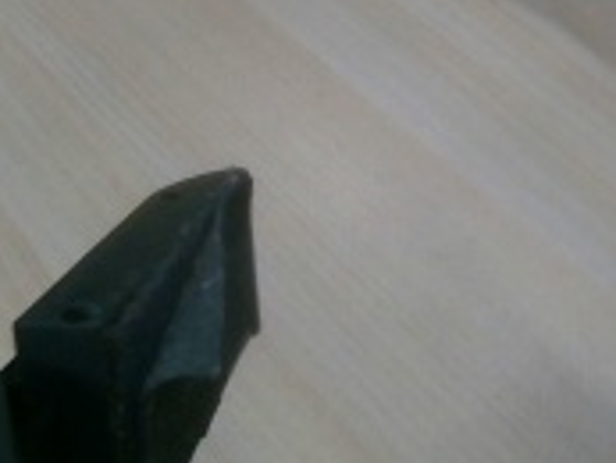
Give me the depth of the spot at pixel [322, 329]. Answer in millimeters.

Close to 165 millimetres.

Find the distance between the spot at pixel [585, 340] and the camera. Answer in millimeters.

Estimated at 150 millimetres.

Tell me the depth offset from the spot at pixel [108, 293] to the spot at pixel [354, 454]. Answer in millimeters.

77 millimetres more distance.

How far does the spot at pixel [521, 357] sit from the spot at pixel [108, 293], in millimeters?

Somewhere around 100 millimetres.

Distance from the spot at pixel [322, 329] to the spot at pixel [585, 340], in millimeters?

Straight line: 54 millimetres.

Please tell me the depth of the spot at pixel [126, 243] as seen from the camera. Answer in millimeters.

I'd estimate 82 millimetres.

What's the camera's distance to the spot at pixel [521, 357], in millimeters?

151 millimetres.

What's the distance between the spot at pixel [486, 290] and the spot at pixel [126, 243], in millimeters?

Around 96 millimetres, point to point.

